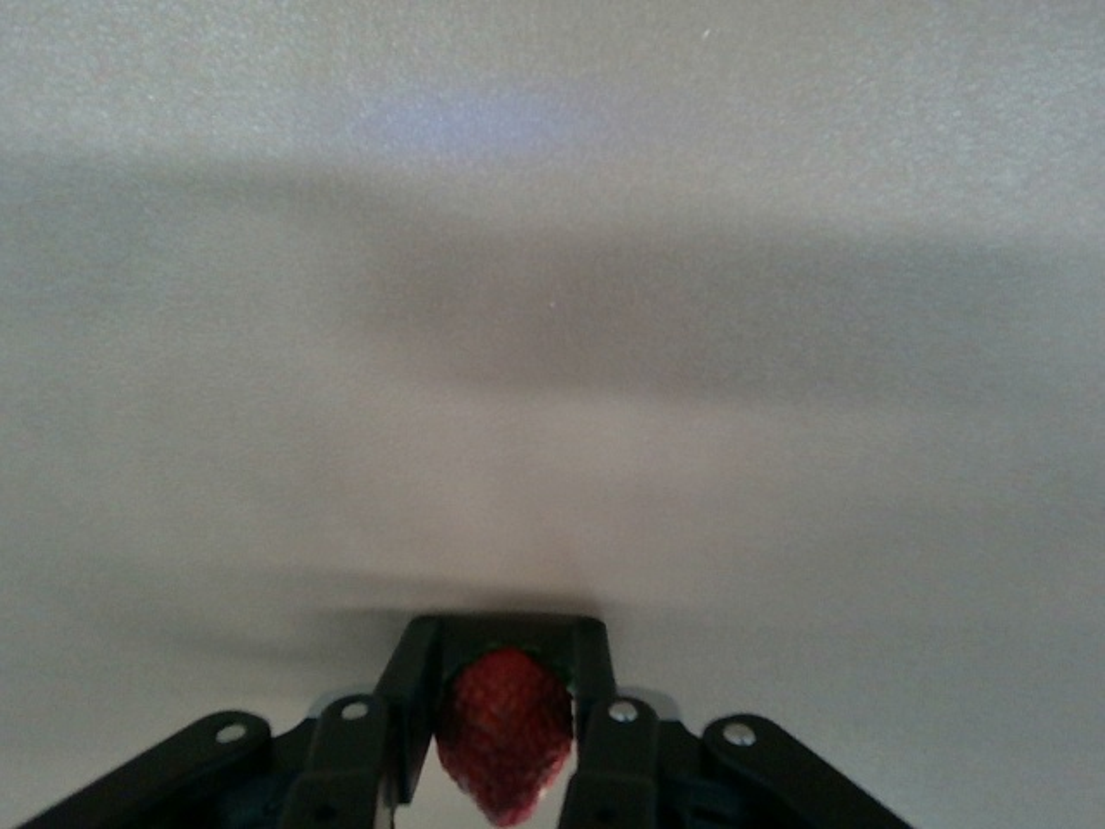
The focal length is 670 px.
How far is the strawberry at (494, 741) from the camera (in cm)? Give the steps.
Physical size ≈ 2.8 cm
Edges: (463, 789), (545, 667)
Size in the image = √((545 − 463)² + (789 − 667)²) = 147 px
Distance = focal length × physical size / size in the image = 670 × 2.8 / 147 = 12.8 cm
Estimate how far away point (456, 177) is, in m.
0.116
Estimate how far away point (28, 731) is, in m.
0.156
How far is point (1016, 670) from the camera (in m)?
0.153
